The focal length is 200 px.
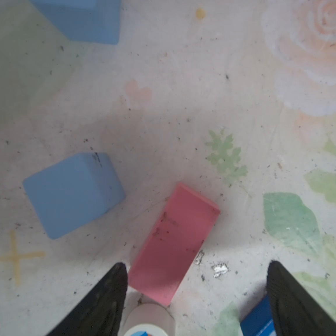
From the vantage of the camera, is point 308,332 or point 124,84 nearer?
point 308,332

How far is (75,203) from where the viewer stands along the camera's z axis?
0.328 feet

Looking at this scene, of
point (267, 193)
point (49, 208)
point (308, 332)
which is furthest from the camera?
point (267, 193)

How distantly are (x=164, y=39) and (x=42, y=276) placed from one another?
0.15 meters

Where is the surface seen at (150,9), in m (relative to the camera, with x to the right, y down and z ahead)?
(-0.010, -0.089, 0.119)

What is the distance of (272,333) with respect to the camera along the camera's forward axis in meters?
0.11

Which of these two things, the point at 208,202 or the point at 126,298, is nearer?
the point at 208,202

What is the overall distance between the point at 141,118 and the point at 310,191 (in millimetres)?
119

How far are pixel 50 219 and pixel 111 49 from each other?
0.304 feet

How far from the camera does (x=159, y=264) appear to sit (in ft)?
0.38

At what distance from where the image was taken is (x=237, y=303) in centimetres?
12.8

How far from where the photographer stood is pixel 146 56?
121 mm

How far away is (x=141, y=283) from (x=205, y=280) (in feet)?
0.14

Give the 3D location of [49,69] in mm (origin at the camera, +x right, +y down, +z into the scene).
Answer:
(-67, -54, 127)

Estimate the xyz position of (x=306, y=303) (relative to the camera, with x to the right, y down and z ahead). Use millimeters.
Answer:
(48, 44, 63)

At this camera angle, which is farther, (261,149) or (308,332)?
(261,149)

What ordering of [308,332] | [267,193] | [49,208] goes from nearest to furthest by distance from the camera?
1. [308,332]
2. [49,208]
3. [267,193]

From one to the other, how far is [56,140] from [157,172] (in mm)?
62

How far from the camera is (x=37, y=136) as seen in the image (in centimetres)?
13.0

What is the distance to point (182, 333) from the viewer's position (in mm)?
133

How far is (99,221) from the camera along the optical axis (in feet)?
0.43

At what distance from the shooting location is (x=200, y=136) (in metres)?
0.12

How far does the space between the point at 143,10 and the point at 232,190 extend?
0.381ft
